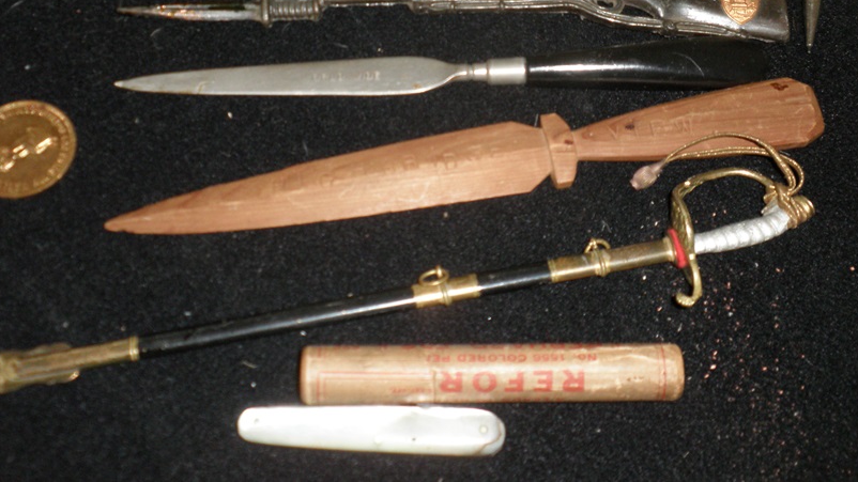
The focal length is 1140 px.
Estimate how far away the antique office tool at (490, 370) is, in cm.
30.6
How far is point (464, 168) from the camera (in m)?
0.33
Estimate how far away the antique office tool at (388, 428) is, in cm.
30.1
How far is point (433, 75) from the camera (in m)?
0.35
